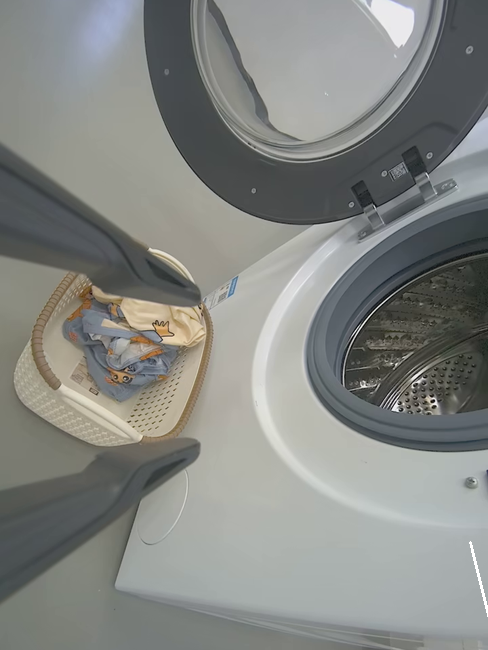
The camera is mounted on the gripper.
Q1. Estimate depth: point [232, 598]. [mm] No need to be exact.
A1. Around 254 mm.

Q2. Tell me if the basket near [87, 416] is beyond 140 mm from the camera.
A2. yes

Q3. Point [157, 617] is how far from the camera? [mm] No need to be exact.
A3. 397 mm, roughly.

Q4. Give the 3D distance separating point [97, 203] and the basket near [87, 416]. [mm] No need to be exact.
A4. Approximately 452 mm.

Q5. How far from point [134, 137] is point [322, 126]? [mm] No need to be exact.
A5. roughly 530 mm

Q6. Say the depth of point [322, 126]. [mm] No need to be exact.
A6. Its depth is about 437 mm.

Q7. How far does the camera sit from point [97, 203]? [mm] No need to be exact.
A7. About 628 mm from the camera.

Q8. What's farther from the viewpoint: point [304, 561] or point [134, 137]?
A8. That's point [134, 137].

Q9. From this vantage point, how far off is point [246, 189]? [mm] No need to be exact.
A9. I'd estimate 514 mm.

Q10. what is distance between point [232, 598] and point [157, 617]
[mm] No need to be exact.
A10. I'd say 239 mm.

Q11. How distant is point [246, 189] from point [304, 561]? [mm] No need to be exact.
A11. That's roughly 471 mm.

